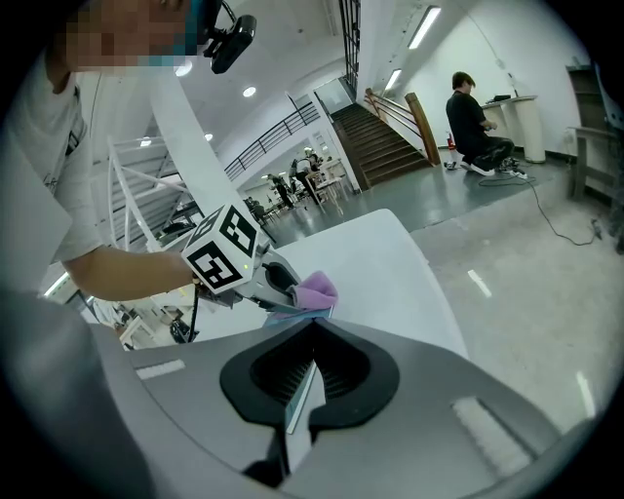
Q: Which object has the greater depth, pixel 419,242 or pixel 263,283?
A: pixel 419,242
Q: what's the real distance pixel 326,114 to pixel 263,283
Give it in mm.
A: 2899
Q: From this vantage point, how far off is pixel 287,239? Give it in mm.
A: 2436
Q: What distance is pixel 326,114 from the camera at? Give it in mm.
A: 2016
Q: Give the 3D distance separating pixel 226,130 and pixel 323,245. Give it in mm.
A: 7930
